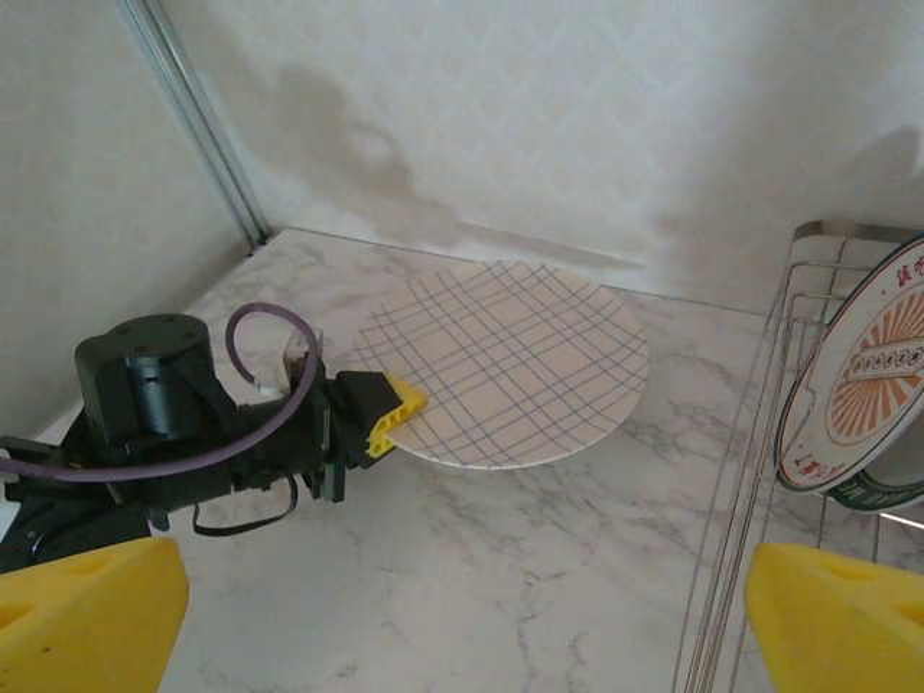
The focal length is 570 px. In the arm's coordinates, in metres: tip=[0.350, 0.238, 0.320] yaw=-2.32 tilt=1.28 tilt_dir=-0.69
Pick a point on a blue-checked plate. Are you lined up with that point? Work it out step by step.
Blue-checked plate: pixel (506, 360)
Going straight down, the gripper lands: below the image
Gap right in the image ≈ -0.015 m
Gap up in the image ≈ 0.339 m
Image right, in the arm's axes = (cos(yaw), sin(yaw)) = (cos(-2.32), sin(-2.32)) = (-0.681, -0.732)
Image up, in the arm's axes = (-sin(yaw), cos(yaw)) = (0.732, -0.681)
Move = gap right · image right + gap up · image up = -0.015 · (-0.681, -0.732) + 0.339 · (0.732, -0.681) = (0.258, -0.220) m
New position = tip + move = (0.350, 0.238) + (0.258, -0.220) = (0.608, 0.018) m
Distance to move = √(0.258² + (-0.220)²) = 0.339 m
Lined up (within 0.02 m)? 0.339 ≥ 0.02, so no
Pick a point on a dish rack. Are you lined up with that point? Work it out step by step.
Dish rack: pixel (751, 475)
Going straight down, the gripper lands: below the image
Gap right in the image ≈ 0.158 m
Gap up in the image ≈ 0.209 m
Image right, in the arm's axes = (cos(yaw), sin(yaw)) = (cos(-2.32), sin(-2.32)) = (-0.681, -0.732)
Image up, in the arm's axes = (-sin(yaw), cos(yaw)) = (0.732, -0.681)
Move = gap right · image right + gap up · image up = 0.158 · (-0.681, -0.732) + 0.209 · (0.732, -0.681) = (0.045, -0.258) m
New position = tip + move = (0.350, 0.238) + (0.045, -0.258) = (0.395, -0.020) m
Distance to move = √(0.045² + (-0.258)²) = 0.262 m
Lined up (within 0.02 m)? 0.262 ≥ 0.02, so no
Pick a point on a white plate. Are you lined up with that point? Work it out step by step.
White plate: pixel (866, 381)
Going straight down, the gripper lands: below the image
Gap right in the image ≈ 0.216 m
Gap up in the image ≈ 0.209 m
Image right, in the arm's axes = (cos(yaw), sin(yaw)) = (cos(-2.32), sin(-2.32)) = (-0.681, -0.732)
Image up, in the arm's axes = (-sin(yaw), cos(yaw)) = (0.732, -0.681)
Move = gap right · image right + gap up · image up = 0.216 · (-0.681, -0.732) + 0.209 · (0.732, -0.681) = (0.006, -0.300) m
New position = tip + move = (0.350, 0.238) + (0.006, -0.300) = (0.356, -0.062) m
Distance to move = √(0.006² + (-0.300)²) = 0.300 m
Lined up (within 0.02 m)? 0.300 ≥ 0.02, so no
